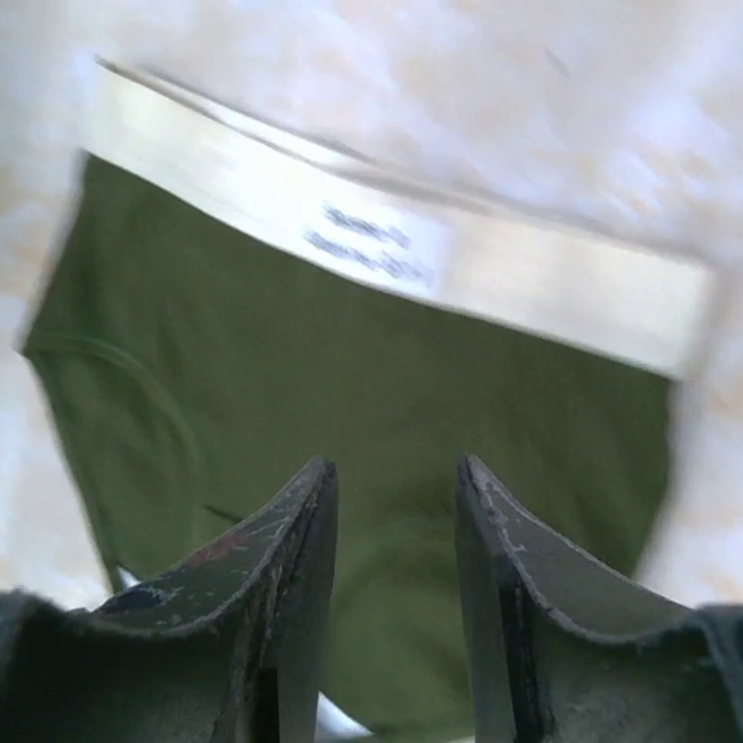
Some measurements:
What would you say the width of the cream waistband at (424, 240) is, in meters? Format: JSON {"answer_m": 0.044}
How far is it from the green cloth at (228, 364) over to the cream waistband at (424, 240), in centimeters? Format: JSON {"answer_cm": 10.4}
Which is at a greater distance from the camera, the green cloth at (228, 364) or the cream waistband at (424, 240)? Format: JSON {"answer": "green cloth"}
